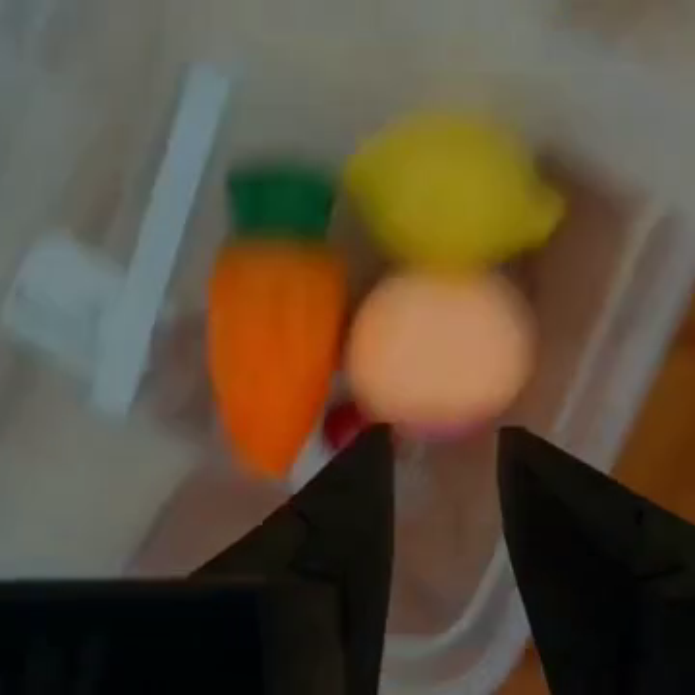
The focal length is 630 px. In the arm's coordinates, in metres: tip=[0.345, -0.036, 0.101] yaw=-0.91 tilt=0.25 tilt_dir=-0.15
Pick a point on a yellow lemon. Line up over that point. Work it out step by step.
Yellow lemon: pixel (448, 188)
Where the gripper would land: (384, 380)
Offset right in the image ≈ 0.018 m
Offset up in the image ≈ 0.052 m
Image right, in the arm's axes = (cos(yaw), sin(yaw)) = (cos(-0.91), sin(-0.91)) = (0.614, -0.790)
Image up, in the arm's axes = (-sin(yaw), cos(yaw)) = (0.790, 0.614)
Move = offset right × image right + offset up × image up = 0.018 × (0.614, -0.790) + 0.052 × (0.790, 0.614) = (0.052, 0.018) m
Target = tip + move = (0.345, -0.036) + (0.052, 0.018) = (0.397, -0.018) m
Length of the move = √(0.052² + 0.018²) = 0.055 m
Already lined up (within 0.02 m)? 0.055 ≥ 0.02, so no
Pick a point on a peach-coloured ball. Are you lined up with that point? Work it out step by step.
Peach-coloured ball: pixel (439, 348)
Where the gripper would land: (384, 380)
Offset right in the image ≈ 0.015 m
Offset up in the image ≈ 0.009 m
Image right, in the arm's axes = (cos(yaw), sin(yaw)) = (cos(-0.91), sin(-0.91)) = (0.614, -0.790)
Image up, in the arm's axes = (-sin(yaw), cos(yaw)) = (0.790, 0.614)
Move = offset right × image right + offset up × image up = 0.015 × (0.614, -0.790) + 0.009 × (0.790, 0.614) = (0.016, -0.006) m
Target = tip + move = (0.345, -0.036) + (0.016, -0.006) = (0.361, -0.042) m
Length of the move = √(0.016² + (-0.006)²) = 0.017 m
Lined up (within 0.02 m)? 0.017 < 0.02, so yes
